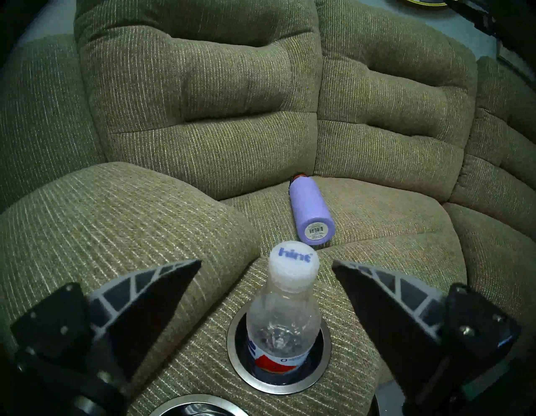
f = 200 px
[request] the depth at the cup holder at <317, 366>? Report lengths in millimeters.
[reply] Maybe 179 mm.
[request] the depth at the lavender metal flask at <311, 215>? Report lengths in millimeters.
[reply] Maybe 378 mm.
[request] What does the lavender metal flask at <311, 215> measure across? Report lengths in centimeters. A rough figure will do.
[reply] It's about 7 cm across.
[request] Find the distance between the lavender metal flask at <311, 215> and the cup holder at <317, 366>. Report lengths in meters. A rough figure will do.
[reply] 0.25 m
